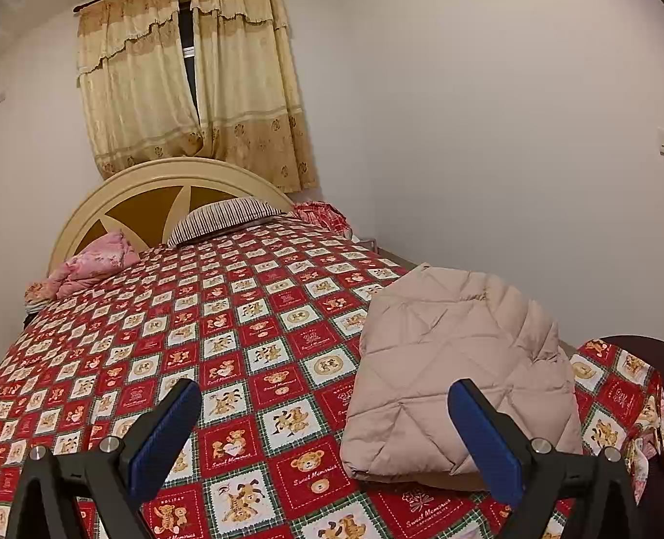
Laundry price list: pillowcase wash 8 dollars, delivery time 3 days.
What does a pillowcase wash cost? A pillowcase wash costs 8 dollars.
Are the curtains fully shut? No, they are mostly drawn but a narrow gap is left between them.
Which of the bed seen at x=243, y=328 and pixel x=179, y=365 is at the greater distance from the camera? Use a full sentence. Between pixel x=179, y=365 and the bed seen at x=243, y=328, the one that lies farther from the camera is the bed seen at x=243, y=328.
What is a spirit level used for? A spirit level is used to check whether a surface is perfectly horizontal or vertical.
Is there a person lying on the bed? No, nobody is lying on the bed.
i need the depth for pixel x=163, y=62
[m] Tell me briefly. The distance between the lens and pixel x=163, y=62 is 1.300m.
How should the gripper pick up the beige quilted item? Pinch a thick fold of the fabric firmly and lift slowly so it doesn't slip or drag the sheet.
